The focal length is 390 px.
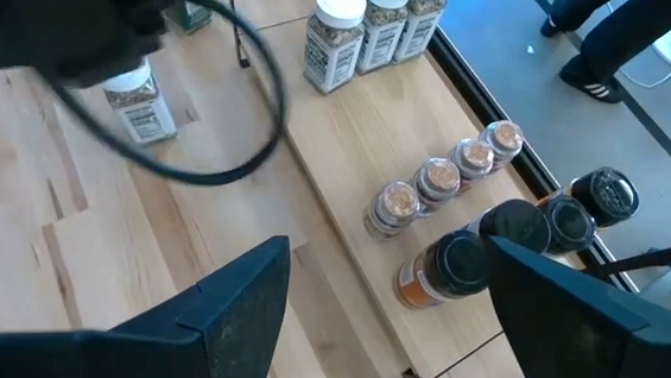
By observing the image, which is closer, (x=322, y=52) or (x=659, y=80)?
(x=322, y=52)

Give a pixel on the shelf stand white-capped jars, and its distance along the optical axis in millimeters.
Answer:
[369, 13], 365 millimeters

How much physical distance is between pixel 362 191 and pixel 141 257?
220 mm

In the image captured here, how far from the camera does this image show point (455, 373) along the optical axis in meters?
0.367

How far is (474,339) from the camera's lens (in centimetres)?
34.2

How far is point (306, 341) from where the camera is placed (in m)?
0.363

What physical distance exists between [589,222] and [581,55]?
1.577 m

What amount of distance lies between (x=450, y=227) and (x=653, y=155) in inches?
67.02

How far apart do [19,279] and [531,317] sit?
0.424 meters

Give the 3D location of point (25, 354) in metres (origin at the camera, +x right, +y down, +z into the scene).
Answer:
(-0.028, 0.015, 0.036)

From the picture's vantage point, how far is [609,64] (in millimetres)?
1388

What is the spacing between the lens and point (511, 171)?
0.462 meters

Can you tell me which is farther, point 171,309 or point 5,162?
point 5,162

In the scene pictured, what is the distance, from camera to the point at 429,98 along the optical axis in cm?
43.9

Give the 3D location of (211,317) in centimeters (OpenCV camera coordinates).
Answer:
(-2.0, 2.1, 6.3)

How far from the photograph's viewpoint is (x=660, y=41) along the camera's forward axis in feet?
5.954

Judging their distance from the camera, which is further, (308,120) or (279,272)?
(308,120)

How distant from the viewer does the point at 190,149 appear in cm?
42.1
